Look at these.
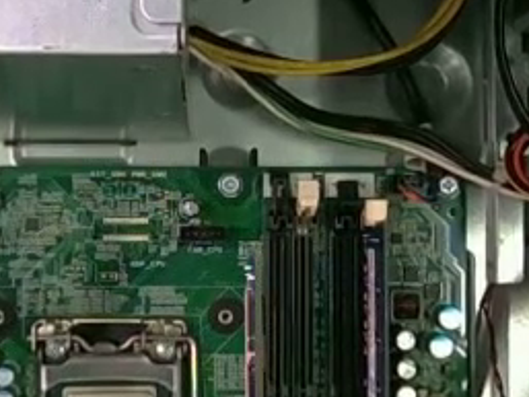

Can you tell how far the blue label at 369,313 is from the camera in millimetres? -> 261
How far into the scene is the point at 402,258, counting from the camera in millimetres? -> 275
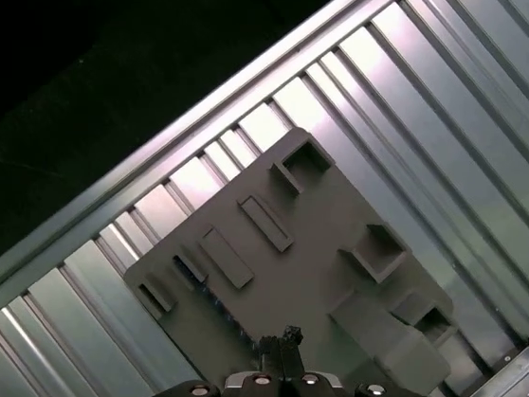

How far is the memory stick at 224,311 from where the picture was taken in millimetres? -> 320
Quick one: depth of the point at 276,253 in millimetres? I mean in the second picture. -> 330
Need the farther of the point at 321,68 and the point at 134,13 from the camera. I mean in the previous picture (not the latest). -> point at 321,68
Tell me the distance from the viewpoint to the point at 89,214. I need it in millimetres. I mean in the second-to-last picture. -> 267
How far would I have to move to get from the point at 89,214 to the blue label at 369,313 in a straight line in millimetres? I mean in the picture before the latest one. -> 96
